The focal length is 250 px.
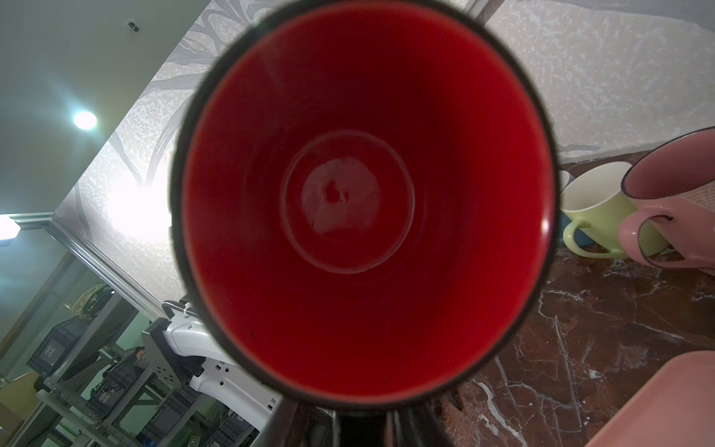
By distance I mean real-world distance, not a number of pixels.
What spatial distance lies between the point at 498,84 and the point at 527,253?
0.129ft

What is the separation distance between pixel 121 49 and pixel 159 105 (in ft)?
4.715

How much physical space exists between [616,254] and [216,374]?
1.950 feet

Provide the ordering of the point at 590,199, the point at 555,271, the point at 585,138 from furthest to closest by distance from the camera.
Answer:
the point at 585,138 > the point at 555,271 > the point at 590,199

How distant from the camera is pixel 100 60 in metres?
1.563

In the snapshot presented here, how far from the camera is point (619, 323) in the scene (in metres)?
0.303

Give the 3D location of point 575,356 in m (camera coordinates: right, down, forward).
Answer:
(0.287, 0.154, 0.316)

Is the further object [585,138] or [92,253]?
[92,253]

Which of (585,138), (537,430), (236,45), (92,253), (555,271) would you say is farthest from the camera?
(92,253)

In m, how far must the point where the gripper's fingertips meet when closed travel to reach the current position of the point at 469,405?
0.404

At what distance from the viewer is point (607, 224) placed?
316 millimetres

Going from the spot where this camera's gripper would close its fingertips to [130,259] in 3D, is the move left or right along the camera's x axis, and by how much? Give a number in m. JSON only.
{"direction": "left", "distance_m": 0.632}

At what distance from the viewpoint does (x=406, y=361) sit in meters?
0.068

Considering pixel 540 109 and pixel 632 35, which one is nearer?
pixel 540 109

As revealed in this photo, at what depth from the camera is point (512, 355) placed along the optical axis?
38.4 centimetres

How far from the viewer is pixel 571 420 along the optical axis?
27.9 centimetres

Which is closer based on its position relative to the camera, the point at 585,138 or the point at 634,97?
the point at 634,97

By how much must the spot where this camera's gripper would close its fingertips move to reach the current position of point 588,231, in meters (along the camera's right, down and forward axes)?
(0.319, -0.044, 0.237)

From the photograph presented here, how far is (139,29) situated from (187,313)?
79.53 inches

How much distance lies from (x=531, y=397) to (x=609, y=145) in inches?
20.37

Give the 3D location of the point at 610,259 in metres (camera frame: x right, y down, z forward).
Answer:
(0.379, 0.046, 0.363)

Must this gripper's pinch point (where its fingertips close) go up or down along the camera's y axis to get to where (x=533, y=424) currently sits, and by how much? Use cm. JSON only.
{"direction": "down", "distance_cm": 17.5}

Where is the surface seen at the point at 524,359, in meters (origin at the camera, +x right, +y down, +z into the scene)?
(0.258, 0.183, 0.367)

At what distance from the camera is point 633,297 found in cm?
30.9

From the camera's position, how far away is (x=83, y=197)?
0.711 metres

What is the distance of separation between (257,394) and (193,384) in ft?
0.317

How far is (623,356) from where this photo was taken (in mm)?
280
